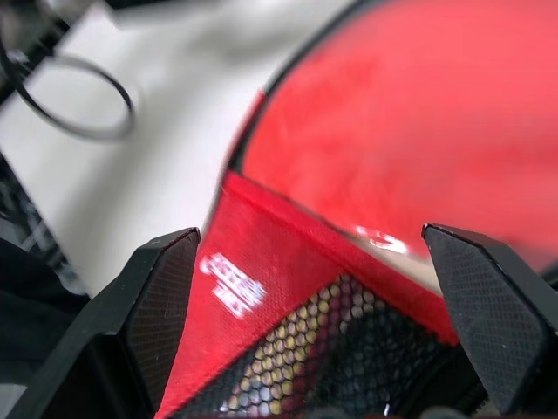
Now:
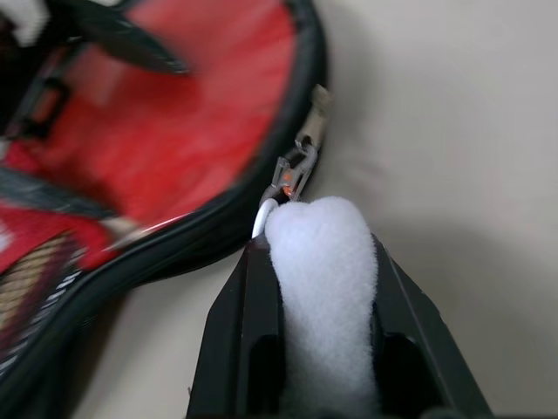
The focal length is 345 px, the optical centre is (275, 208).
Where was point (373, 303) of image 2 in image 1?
on the gripper
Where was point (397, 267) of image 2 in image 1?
on the gripper
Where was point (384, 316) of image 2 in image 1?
on the gripper
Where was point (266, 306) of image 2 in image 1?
on the gripper
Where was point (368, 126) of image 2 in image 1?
out of view
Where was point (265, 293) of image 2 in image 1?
on the gripper
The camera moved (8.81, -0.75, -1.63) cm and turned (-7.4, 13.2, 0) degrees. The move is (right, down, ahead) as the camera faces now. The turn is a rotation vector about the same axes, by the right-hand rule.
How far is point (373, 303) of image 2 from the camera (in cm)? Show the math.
In image 1: it moves with the camera, so can't triangulate
Depth ≈ 6.4 cm
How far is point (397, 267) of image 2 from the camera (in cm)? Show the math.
In image 1: it moves with the camera, so can't triangulate
Depth ≈ 7.3 cm
